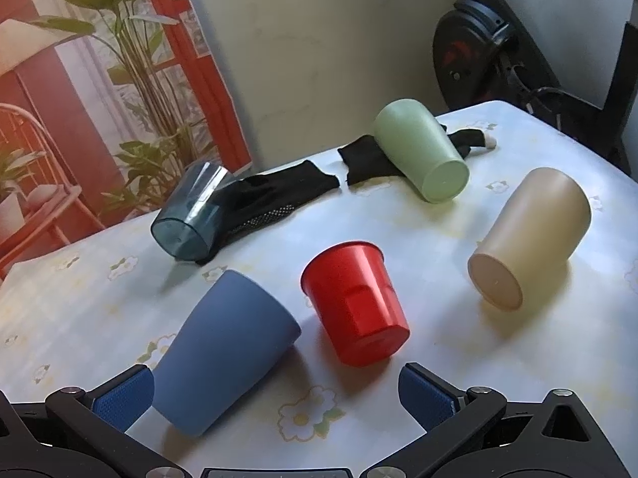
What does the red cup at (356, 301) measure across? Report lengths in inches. About 2.0 inches
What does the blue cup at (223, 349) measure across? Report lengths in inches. About 2.5 inches
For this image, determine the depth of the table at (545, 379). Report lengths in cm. About 19.6 centimetres
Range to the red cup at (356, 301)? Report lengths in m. About 0.227 metres
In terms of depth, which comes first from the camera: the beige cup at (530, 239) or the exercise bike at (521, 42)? The beige cup
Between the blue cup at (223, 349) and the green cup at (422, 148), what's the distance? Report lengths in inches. About 10.0 inches
